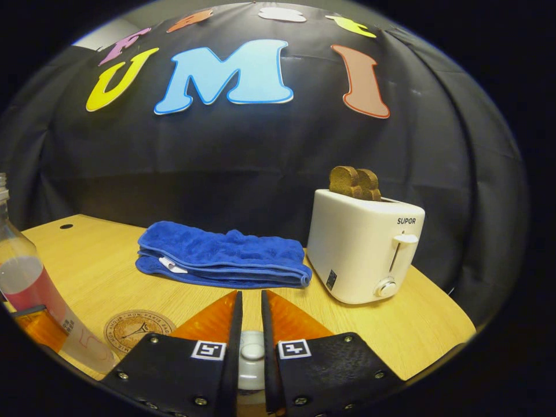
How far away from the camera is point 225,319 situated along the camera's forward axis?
0.091 meters

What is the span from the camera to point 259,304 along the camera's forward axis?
0.712 ft

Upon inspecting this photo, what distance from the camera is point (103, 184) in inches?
14.54

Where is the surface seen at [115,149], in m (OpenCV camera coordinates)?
(-0.457, -0.203, 0.349)

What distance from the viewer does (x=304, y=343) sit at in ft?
0.206

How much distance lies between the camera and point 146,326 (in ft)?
0.386

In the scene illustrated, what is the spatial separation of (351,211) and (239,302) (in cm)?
17.7

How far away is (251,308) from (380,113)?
1.880ft

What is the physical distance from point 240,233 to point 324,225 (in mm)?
187

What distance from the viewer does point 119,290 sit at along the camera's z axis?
167 millimetres

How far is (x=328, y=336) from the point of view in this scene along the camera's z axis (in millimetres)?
67

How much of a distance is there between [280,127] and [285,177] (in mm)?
130

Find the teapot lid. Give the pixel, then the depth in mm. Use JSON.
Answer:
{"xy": [252, 353], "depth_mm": 64}

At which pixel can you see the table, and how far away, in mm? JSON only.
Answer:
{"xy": [105, 272], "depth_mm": 191}

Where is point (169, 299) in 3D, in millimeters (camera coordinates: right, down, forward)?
(-141, 142, 189)

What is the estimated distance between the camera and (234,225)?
429 mm

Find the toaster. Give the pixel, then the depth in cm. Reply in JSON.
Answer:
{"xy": [364, 246], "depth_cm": 20.1}

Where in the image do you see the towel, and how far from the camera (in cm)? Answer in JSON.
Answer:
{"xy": [221, 256], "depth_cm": 28.2}

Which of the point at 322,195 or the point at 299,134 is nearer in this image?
the point at 322,195

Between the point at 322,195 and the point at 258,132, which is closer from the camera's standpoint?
the point at 322,195

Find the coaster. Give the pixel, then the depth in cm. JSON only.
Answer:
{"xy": [136, 328], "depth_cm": 10.9}

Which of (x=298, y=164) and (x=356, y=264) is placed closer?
(x=356, y=264)
